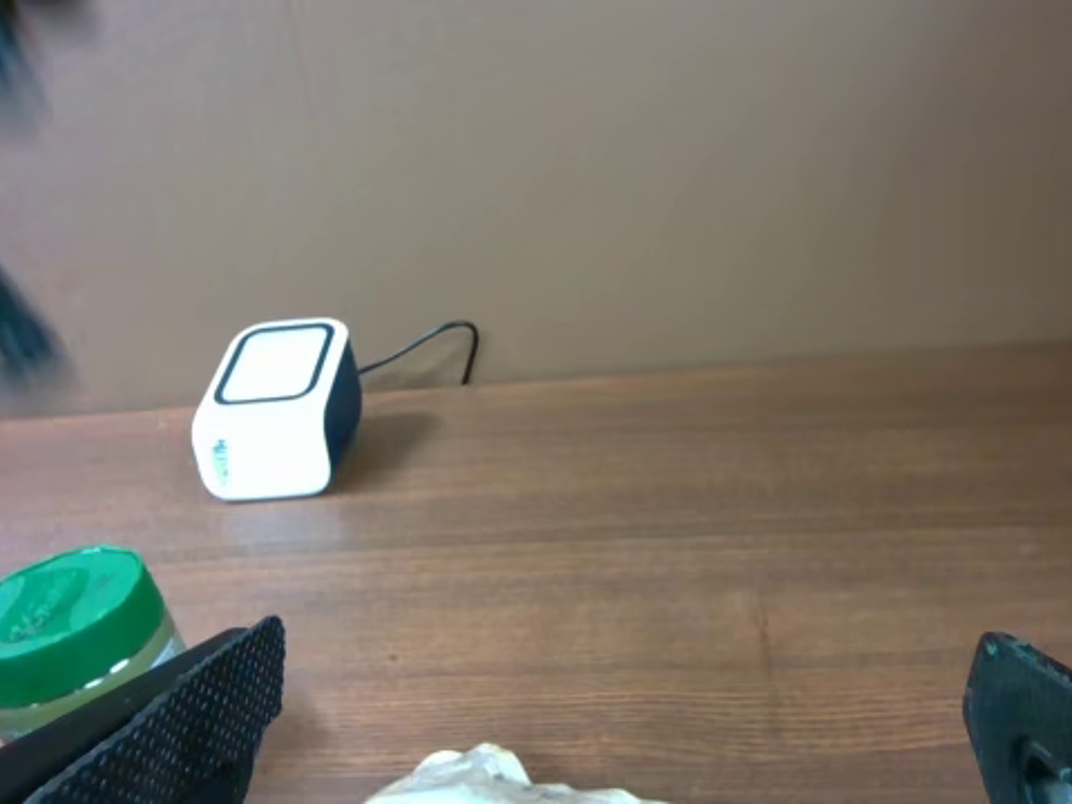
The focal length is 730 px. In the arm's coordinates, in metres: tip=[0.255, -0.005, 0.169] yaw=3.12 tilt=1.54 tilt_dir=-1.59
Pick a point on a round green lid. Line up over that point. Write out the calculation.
Round green lid: at (68, 617)
Where the gripper would land: below the image
Offset right in the image ≈ -0.212 m
Offset up in the image ≈ 0.132 m
Image right, in the arm's axes = (cos(yaw), sin(yaw)) = (cos(3.12), sin(3.12)) = (-1.000, 0.022)
Image up, in the arm's axes = (-sin(yaw), cos(yaw)) = (-0.022, -1.000)
Move = offset right × image right + offset up × image up = -0.212 × (-1.000, 0.022) + 0.132 × (-0.022, -1.000) = (0.209, -0.137) m
New position = tip + move = (0.255, -0.005) + (0.209, -0.137) = (0.464, -0.142) m
Length of the move = √(0.209² + (-0.137)²) = 0.250 m
Lined up before the move (within 0.02 m)? 0.250 ≥ 0.02, so no
